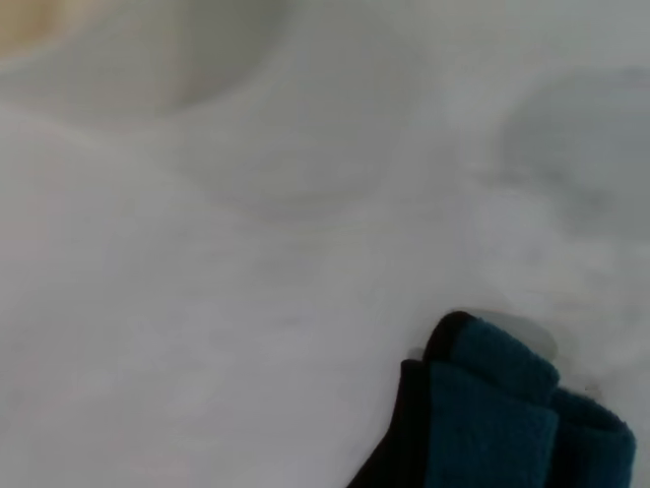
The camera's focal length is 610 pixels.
Prompt: What distance is the white table at (204, 306) from the camera at, in centimeters?
Response: around 21.9 cm

Prompt: Could you check if pixel (39, 299) is closer to the camera than 53 cm?
Response: yes

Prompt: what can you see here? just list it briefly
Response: pale surface, dark teal and black fabric thing, blurry beige object, shadows

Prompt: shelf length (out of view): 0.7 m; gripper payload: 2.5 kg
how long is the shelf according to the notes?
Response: the shelf is 0.7 m long.

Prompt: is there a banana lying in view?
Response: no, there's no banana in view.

Prompt: please estimate depth for the point at (133, 52)
Measure in centimeters.
Response: around 21.4 cm

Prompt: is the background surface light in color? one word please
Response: yes

